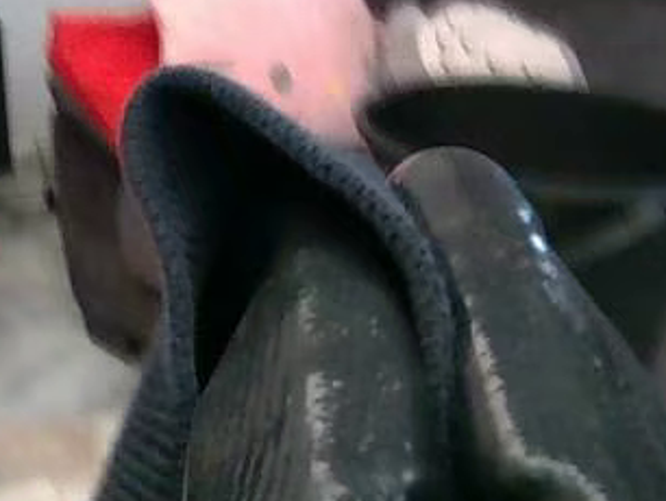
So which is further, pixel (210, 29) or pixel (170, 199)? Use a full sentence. Between pixel (210, 29) and pixel (170, 199), the greater distance from the camera belongs to pixel (210, 29).
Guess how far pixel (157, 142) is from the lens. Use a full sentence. In camera coordinates, pixel (157, 142) has a depth of 7.7 centimeters.
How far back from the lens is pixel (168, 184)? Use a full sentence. The z-distance from the camera to pixel (168, 184) is 7.8 centimeters.
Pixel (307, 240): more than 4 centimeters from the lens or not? Yes.
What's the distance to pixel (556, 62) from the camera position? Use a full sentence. The photo places pixel (556, 62) at a depth of 123.6 centimeters.
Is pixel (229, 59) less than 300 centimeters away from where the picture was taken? Yes.
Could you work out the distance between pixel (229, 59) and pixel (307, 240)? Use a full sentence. Between pixel (229, 59) and pixel (307, 240), the distance is 115.0 centimeters.
